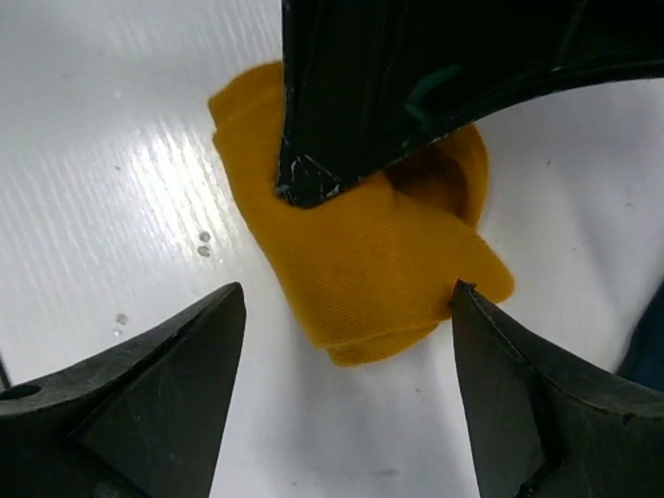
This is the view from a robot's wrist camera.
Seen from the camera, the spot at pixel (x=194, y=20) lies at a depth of 7.5 in.
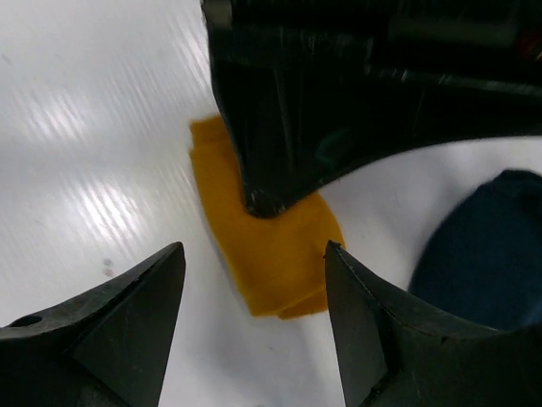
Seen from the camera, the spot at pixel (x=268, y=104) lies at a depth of 5.2 in.
